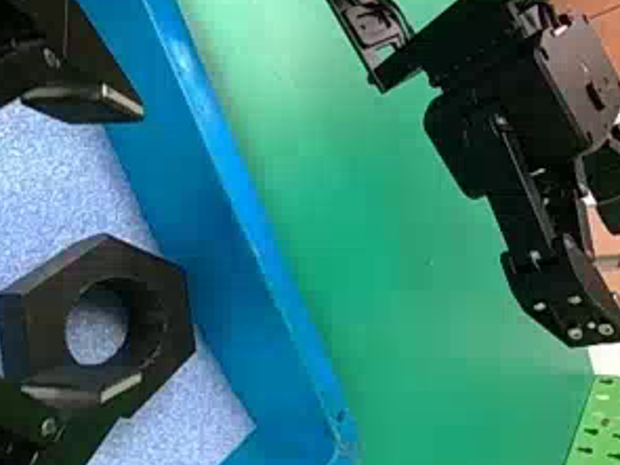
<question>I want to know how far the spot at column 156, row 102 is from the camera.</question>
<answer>10.4 in.</answer>
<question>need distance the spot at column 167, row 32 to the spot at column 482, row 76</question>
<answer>6.9 in.</answer>
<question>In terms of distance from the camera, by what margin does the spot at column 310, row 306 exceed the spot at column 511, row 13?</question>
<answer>10.1 in.</answer>
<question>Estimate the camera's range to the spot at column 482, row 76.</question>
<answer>6.7 in.</answer>
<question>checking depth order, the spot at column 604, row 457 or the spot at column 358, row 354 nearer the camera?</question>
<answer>The spot at column 358, row 354.</answer>
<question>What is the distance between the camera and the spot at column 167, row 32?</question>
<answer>10.1 in.</answer>
